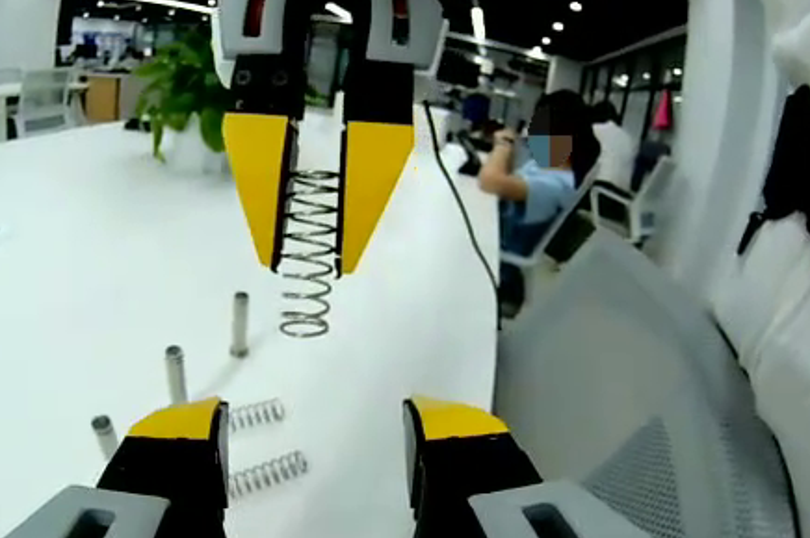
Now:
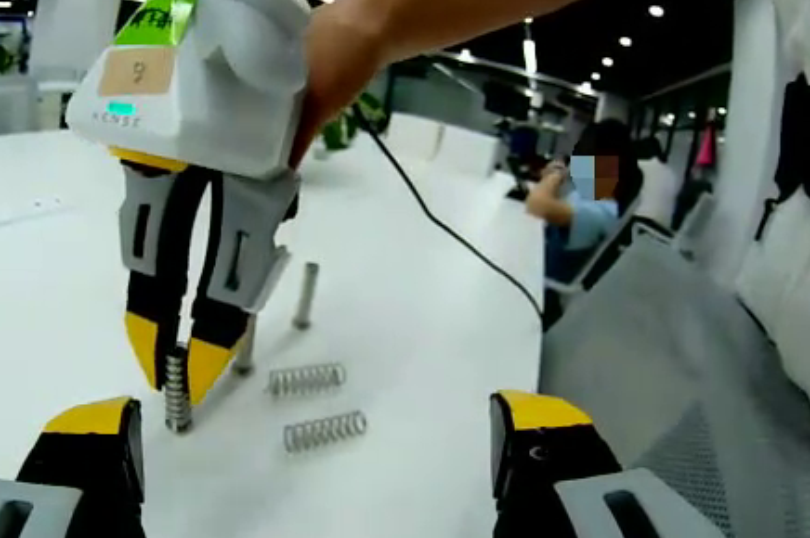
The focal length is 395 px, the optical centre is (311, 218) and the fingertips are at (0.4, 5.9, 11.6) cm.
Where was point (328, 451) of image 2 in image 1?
[268, 496]
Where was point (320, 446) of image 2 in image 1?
[260, 491]
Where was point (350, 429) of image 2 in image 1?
[289, 472]
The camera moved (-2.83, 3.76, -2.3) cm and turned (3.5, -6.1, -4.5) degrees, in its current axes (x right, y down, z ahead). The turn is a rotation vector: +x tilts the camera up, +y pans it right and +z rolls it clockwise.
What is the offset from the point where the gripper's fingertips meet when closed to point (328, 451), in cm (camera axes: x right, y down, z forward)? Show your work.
Match in image 1: (268, 496)
Lens distortion: too large to triangulate
Estimated depth ≈ 21.1 cm
Right of the camera ≈ 1.0 cm
Down from the camera ≈ 14.2 cm
From the fingertips = (right, down, depth) - fingertips = (1.0, 14.2, 21.1) - (0.4, 5.9, 11.6) = (0.6, 8.3, 9.5) cm
Would closing now pinch that exact spot? no
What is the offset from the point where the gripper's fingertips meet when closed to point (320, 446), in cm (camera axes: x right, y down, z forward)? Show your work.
Match in image 1: (260, 491)
Lens distortion: too large to triangulate
Estimated depth ≈ 21.3 cm
Right of the camera ≈ 0.6 cm
Down from the camera ≈ 14.0 cm
From the fingertips = (right, down, depth) - fingertips = (0.6, 14.0, 21.3) - (0.4, 5.9, 11.6) = (0.2, 8.1, 9.7) cm
Would closing now pinch that exact spot? no
